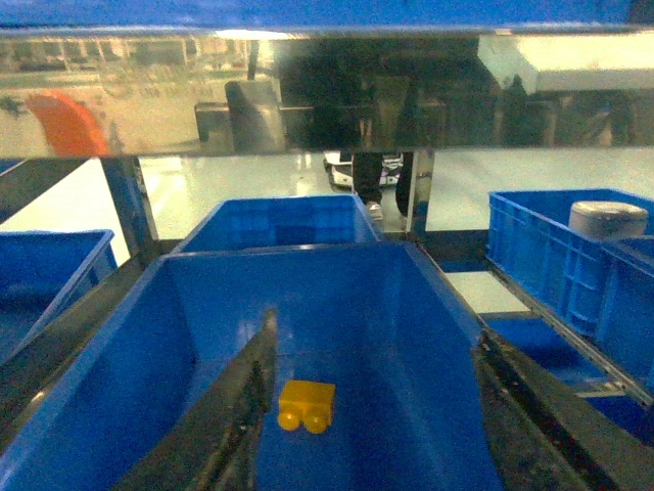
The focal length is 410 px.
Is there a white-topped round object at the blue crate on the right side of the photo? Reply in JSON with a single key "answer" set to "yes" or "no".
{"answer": "yes"}

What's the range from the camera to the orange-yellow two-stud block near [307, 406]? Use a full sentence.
The camera is separated from the orange-yellow two-stud block near [307, 406] by 19.3 in.

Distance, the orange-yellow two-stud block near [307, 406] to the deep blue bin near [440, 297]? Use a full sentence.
Taking depth into account, the orange-yellow two-stud block near [307, 406] and the deep blue bin near [440, 297] are 8.1 in apart.

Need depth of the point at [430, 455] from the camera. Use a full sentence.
Seen from the camera, the point at [430, 455] lies at a depth of 17.8 in.

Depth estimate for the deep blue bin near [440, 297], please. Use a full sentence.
From where the picture was taken, the deep blue bin near [440, 297] is about 17.5 in away.

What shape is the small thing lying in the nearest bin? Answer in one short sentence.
It is a boxy block with two round studs on one side.

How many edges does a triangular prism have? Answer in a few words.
Nine edges.

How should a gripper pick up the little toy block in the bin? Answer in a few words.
Grip opposite sides gently, then lift straight up.

